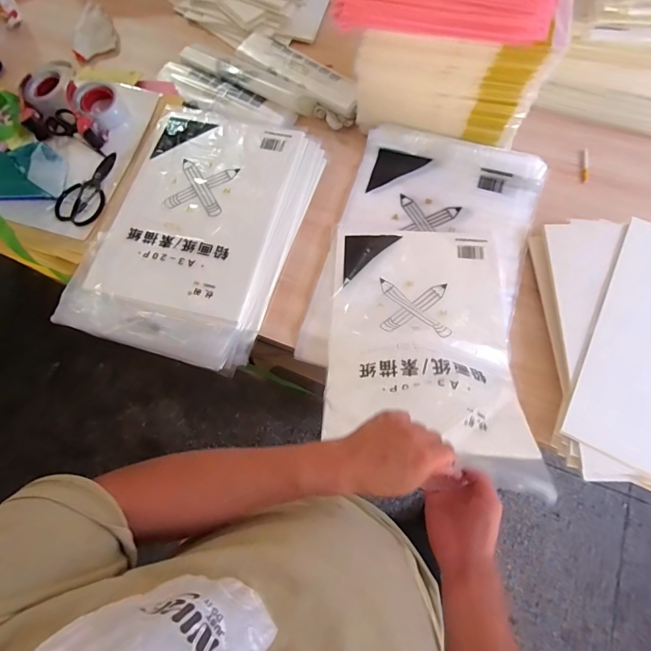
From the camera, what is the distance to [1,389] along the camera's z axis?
1.400 meters

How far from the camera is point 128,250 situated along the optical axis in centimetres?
69.0

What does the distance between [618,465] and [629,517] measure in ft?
3.005

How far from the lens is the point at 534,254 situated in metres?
0.704

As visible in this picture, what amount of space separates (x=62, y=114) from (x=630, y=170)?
45.64 inches

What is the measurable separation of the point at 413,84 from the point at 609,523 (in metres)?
1.368

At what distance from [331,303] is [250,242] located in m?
0.180

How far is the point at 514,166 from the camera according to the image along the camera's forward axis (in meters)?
0.733

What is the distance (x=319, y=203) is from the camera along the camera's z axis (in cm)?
76.1

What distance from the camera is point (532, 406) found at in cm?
65.8

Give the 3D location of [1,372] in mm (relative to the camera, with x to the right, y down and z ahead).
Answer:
(-1155, 161, 1413)

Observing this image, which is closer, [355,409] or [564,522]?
[355,409]

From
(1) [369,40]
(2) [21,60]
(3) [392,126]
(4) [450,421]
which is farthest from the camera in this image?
(2) [21,60]

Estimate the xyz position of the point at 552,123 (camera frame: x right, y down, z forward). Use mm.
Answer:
(466, -418, 787)

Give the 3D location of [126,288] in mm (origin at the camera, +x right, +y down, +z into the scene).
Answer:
(-341, -67, 671)

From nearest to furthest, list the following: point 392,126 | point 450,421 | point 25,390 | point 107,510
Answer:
point 107,510
point 450,421
point 392,126
point 25,390

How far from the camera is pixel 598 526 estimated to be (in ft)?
4.056

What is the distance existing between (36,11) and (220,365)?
3.703 feet

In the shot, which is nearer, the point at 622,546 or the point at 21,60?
the point at 21,60

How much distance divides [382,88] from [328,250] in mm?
299

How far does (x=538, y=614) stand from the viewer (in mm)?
1193

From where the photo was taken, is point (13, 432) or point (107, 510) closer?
point (107, 510)

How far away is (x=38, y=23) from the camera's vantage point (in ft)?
3.254
